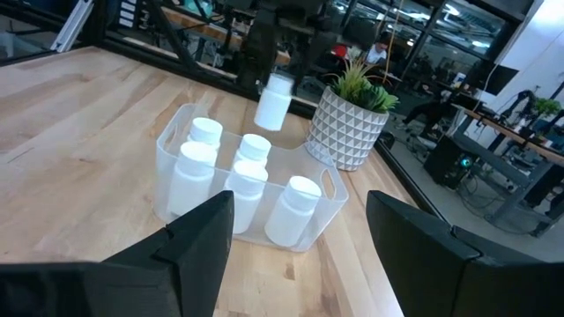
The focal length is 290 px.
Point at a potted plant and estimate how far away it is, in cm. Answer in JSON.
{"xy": [351, 114], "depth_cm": 50.2}
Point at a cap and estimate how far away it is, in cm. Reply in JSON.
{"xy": [302, 192], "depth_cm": 27.8}
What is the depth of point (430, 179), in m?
3.226
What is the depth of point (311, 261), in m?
0.316
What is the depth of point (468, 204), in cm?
294.8
